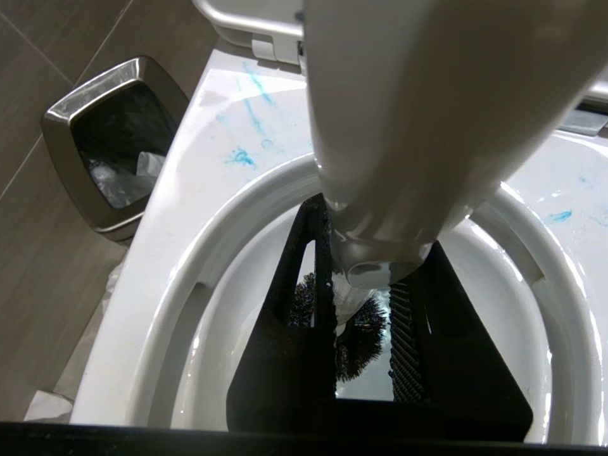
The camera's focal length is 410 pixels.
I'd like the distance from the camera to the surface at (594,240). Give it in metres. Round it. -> I'd estimate 0.25 metres.
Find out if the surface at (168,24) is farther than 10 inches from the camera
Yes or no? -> Yes
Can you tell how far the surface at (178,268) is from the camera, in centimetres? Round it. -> 29 centimetres from the camera.
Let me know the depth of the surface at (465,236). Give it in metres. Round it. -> 0.34 metres from the camera.
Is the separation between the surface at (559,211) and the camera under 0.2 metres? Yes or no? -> No
